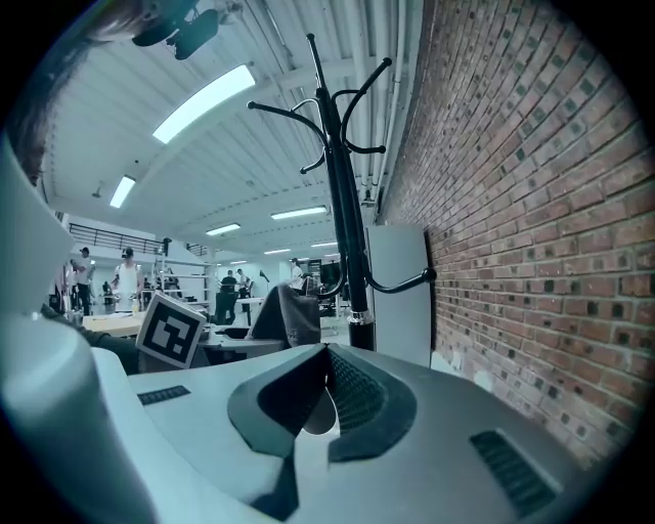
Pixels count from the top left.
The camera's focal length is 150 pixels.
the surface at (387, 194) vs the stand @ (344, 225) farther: The surface at (387, 194)
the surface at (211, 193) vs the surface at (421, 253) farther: The surface at (211, 193)
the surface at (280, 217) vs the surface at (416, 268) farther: The surface at (280, 217)
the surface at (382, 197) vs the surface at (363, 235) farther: The surface at (382, 197)
